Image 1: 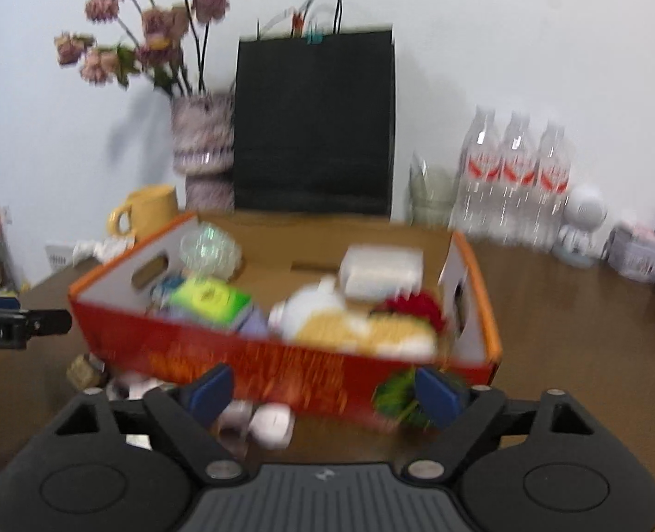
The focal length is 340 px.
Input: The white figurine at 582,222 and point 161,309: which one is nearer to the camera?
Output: Point 161,309.
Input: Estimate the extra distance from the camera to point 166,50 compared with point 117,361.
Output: 159 mm.
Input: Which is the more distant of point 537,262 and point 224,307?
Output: Point 537,262.
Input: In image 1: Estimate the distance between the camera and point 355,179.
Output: 497 mm.
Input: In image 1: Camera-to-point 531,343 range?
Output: 295 mm.
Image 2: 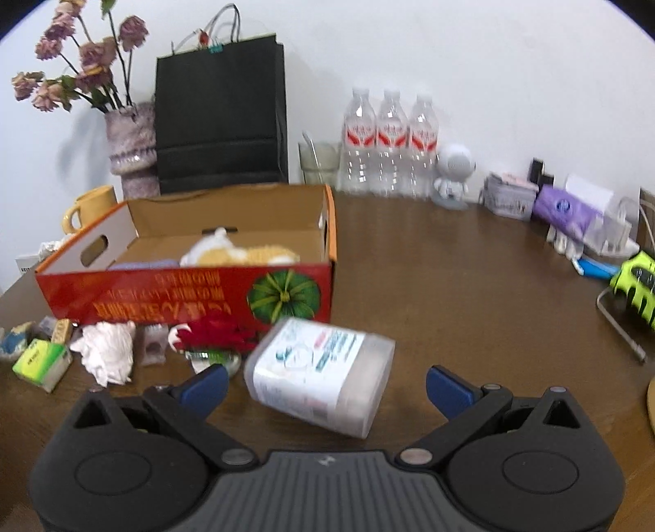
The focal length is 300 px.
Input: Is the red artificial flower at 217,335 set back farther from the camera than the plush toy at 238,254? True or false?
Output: False.
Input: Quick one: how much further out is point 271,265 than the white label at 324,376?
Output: 49 mm.
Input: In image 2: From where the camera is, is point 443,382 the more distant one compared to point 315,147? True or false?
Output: False.
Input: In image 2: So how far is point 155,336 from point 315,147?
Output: 477 mm.
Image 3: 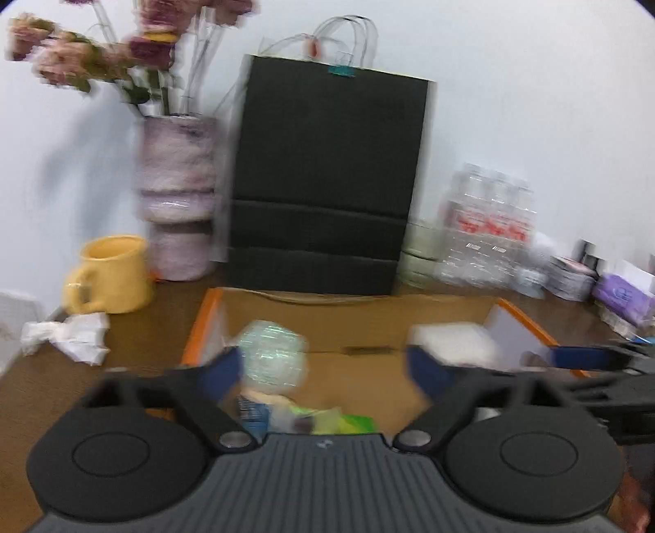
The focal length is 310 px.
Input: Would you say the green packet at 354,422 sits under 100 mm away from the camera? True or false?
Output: False.
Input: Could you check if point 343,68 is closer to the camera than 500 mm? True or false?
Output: True.
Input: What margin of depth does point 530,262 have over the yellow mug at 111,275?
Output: 237 mm.
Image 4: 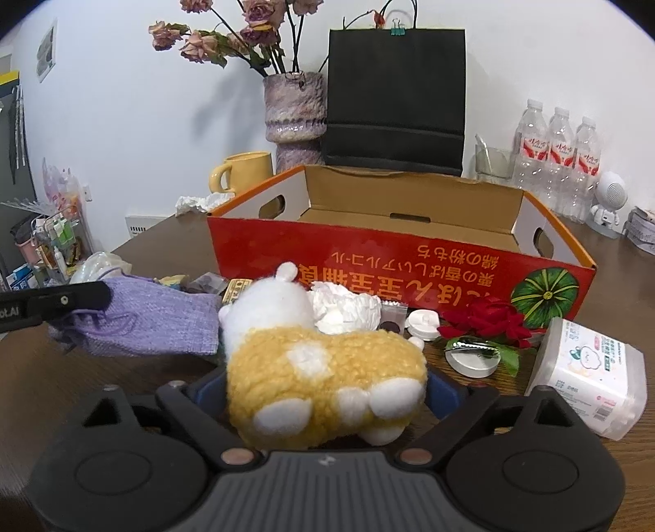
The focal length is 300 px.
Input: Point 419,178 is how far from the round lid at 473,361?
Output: 283 mm.
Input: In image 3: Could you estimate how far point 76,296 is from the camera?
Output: 259 mm.
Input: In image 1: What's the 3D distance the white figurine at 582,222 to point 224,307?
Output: 555 mm.
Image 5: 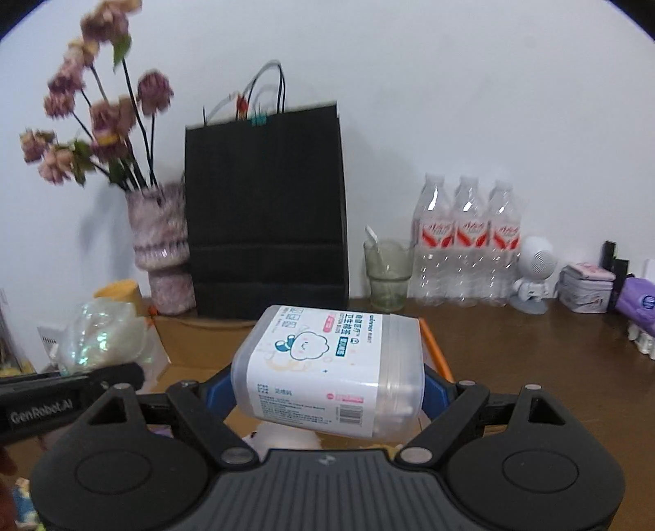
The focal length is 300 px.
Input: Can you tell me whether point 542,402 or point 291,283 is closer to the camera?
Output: Point 542,402.
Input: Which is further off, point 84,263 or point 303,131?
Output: Point 84,263.
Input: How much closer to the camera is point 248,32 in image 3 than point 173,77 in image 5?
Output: 71 mm.
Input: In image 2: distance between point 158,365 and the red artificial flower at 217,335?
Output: 80 mm.
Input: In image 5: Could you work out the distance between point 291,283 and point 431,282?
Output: 236 mm.
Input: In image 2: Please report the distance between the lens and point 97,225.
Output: 325 mm.
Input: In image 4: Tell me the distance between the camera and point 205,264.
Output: 330 mm.
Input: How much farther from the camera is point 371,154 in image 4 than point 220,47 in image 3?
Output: 133 mm.
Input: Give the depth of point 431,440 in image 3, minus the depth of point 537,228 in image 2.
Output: -464 mm.
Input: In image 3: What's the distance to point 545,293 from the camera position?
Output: 571 mm.
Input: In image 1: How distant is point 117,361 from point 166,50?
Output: 445 mm.
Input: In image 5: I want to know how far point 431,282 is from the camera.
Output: 503 mm.
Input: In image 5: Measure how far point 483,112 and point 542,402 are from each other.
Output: 533 mm.
